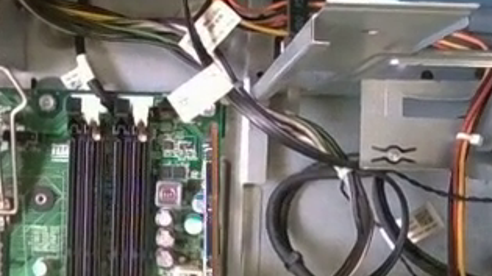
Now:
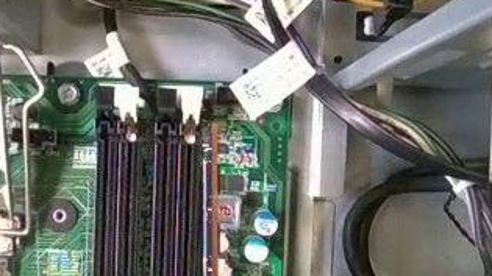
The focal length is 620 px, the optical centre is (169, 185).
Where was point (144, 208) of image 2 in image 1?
[107, 192]
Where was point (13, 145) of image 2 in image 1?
[4, 144]
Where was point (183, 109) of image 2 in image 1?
[134, 115]
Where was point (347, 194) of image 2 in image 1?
[270, 180]
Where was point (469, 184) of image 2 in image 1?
[348, 171]
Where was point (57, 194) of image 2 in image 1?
[38, 181]
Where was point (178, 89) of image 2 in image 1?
[131, 99]
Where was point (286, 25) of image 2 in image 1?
[211, 50]
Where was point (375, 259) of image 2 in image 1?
[292, 232]
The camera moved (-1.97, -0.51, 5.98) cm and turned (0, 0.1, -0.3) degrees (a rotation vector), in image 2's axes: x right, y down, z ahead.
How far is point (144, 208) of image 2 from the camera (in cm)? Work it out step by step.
In image 1: (107, 192)
Lens distortion: small
Corrected for the turn = (107, 192) rotated by (0, -0.1, 0.3) degrees = (106, 192)
Parallax in x = 106 - 144 = -38 px
Pixels from centre = 106 - 169 = -63 px
Depth = (focal length * move right - pixels from centre * move ahead) / parallax = (620 * (-1.97) - (-63) * 5.98) / (-38) = (-1221.4 - (-376.74)) / (-38) = -844.66 / (-38) = 22.2 cm
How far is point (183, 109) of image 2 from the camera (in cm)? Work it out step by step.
In image 1: (134, 115)
Lens distortion: small
Corrected for the turn = (134, 115) rotated by (0, -0.1, 0.3) degrees = (133, 115)
Parallax in x = 133 - 183 = -50 px
Pixels from centre = 133 - 169 = -36 px
Depth = (focal length * move right - pixels from centre * move ahead) / parallax = (620 * (-1.97) - (-36) * 5.98) / (-50) = (-1221.4 - (-215.28)) / (-50) = -1006.12 / (-50) = 20.1 cm
